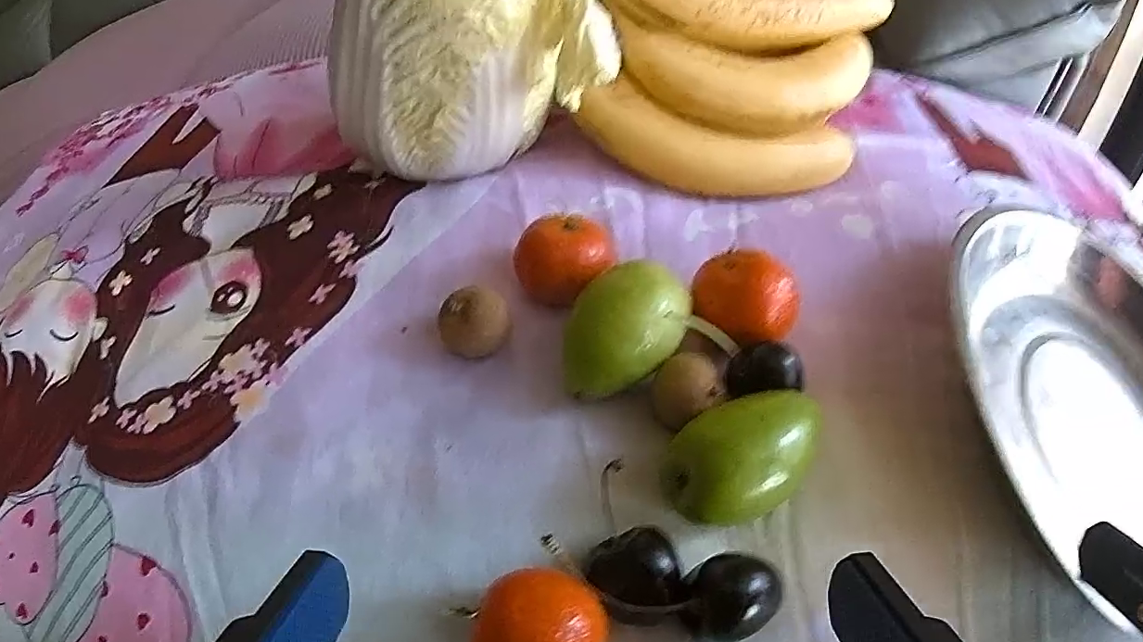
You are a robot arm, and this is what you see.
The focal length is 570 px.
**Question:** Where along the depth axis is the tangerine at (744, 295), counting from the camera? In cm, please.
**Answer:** about 19.3 cm

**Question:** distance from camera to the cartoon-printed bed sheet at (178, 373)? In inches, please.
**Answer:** about 7.9 in

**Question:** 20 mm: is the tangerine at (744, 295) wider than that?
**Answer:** yes

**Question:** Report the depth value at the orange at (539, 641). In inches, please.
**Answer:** about 5.0 in

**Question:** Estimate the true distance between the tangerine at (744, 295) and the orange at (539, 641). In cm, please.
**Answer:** about 13.4 cm

